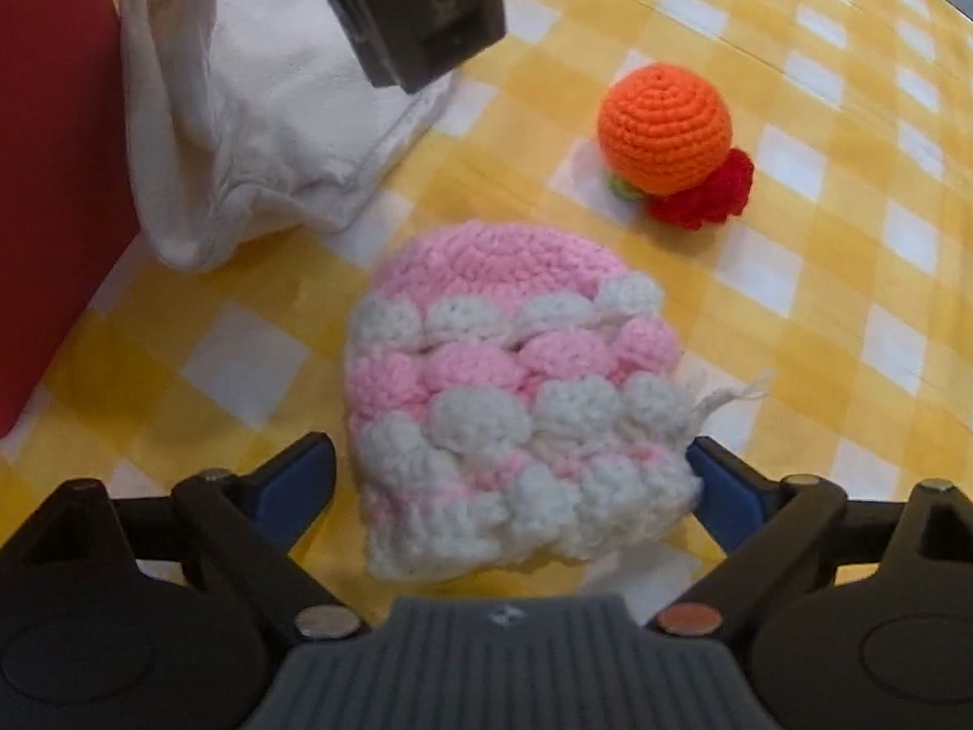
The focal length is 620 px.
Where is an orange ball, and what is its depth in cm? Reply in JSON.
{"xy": [664, 123], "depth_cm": 16.9}
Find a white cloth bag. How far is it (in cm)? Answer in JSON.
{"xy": [312, 141], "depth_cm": 18.2}
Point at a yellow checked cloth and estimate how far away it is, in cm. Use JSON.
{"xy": [910, 272], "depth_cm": 20.7}
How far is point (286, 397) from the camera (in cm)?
15.8
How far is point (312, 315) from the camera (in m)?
0.168
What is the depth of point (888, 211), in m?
0.218
